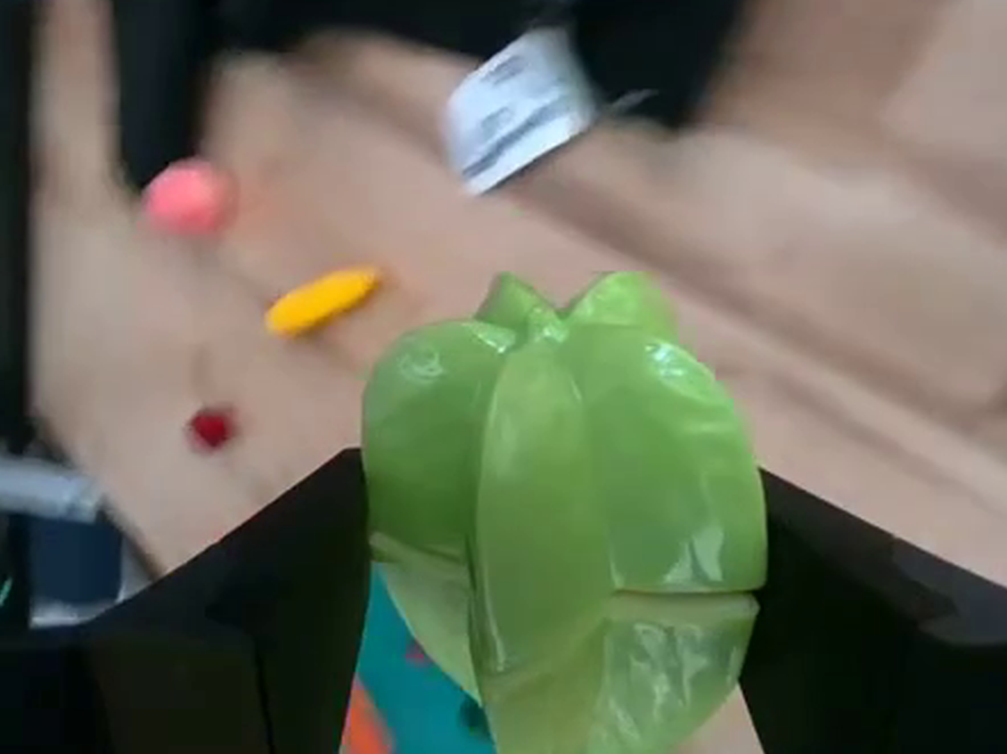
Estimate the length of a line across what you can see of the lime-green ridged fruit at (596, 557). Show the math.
Physical size ≈ 5.9 cm
Edge pixels: (449, 322), (701, 723)
Size in pixels = √((701 − 449)² + (723 − 322)²) = 474 px
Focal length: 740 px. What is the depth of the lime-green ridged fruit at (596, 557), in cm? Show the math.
Distance = focal length × physical size ÷ size in pixels = 740 × 5.9 ÷ 474 = 9.2 cm
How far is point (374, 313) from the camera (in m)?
0.294
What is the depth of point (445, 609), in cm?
9.8
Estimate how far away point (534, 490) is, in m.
0.086
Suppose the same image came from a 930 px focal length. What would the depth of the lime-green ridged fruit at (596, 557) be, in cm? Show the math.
Distance = focal length × physical size ÷ size in pixels = 930 × 5.9 ÷ 474 = 11.6 cm
